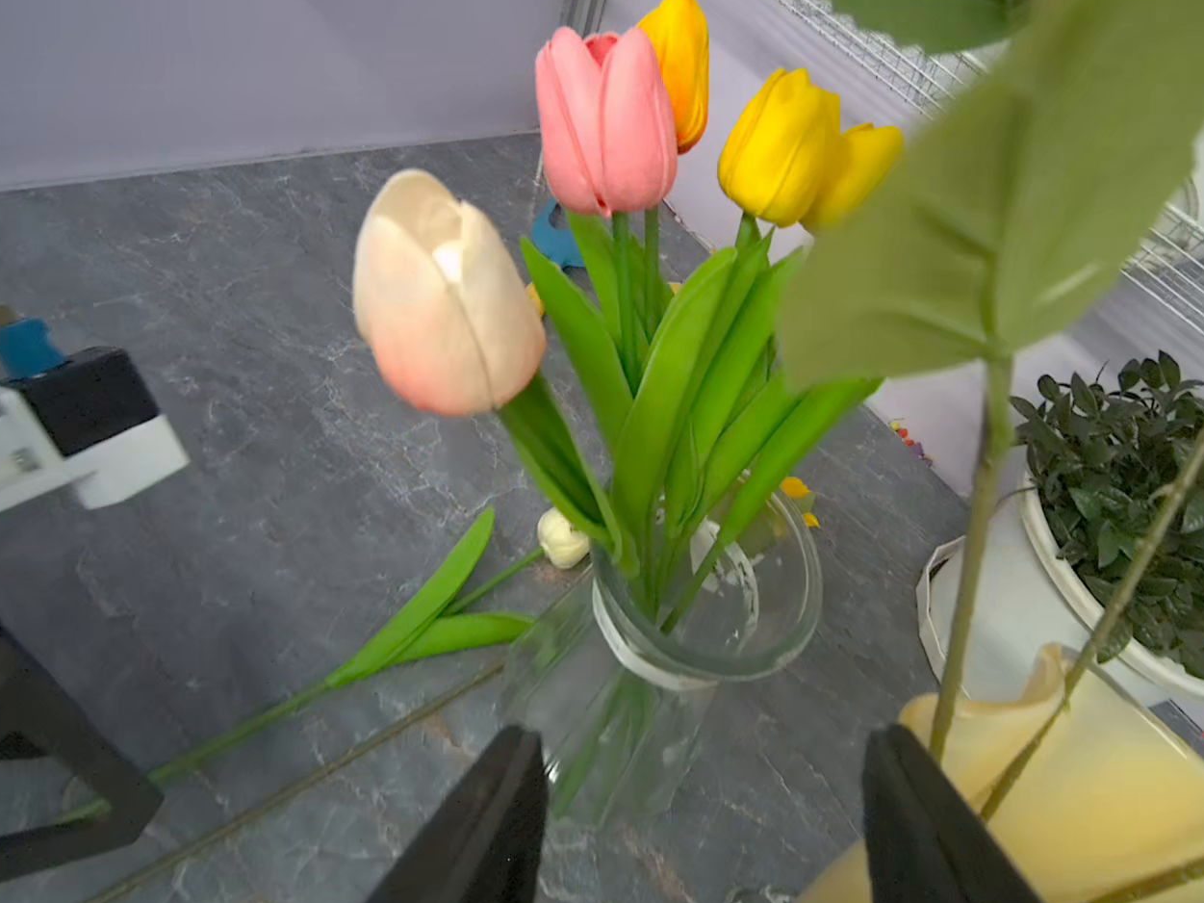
**In the OpenGL convention, where the camera looks down the negative z axis, which object has a z value nearer to zero, the cream tulip at 445,297 or the yellow tulip at 779,148?
1. the cream tulip
2. the yellow tulip**
1.

**If depth is the z coordinate along the optical axis, pointing away from the lens, is the depth of the yellow tulip at 779,148 higher than that of the cream tulip at 445,297?
1. no
2. yes**
2.

**To set a cup at the far left of the pair in the image, next to which object should it go, the cream tulip at 445,297 or the yellow tulip at 779,148?
1. the cream tulip
2. the yellow tulip**
1.

**If the cream tulip at 445,297 and the yellow tulip at 779,148 are sorted by x with reverse=False, which ends up last, the yellow tulip at 779,148 or the cream tulip at 445,297?
1. the yellow tulip
2. the cream tulip**
1.

**Sweeping a ruler's edge top-to-bottom across the picture, which object does it meet first, the yellow tulip at 779,148 or the cream tulip at 445,297?
1. the yellow tulip
2. the cream tulip**
1.

